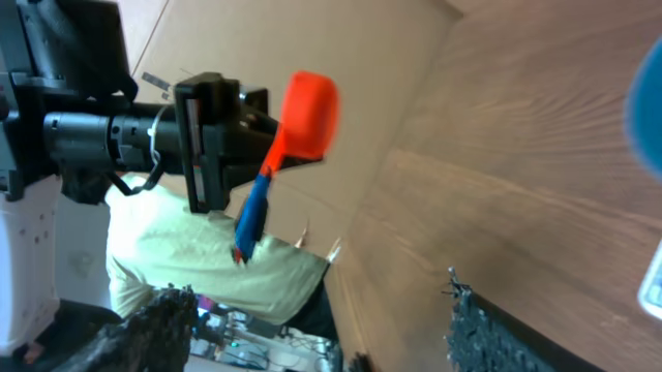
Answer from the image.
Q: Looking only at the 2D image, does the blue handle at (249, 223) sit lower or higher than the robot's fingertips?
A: higher
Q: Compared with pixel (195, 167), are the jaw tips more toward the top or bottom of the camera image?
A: bottom
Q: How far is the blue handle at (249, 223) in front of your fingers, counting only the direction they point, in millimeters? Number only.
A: 75
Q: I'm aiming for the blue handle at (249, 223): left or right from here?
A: left
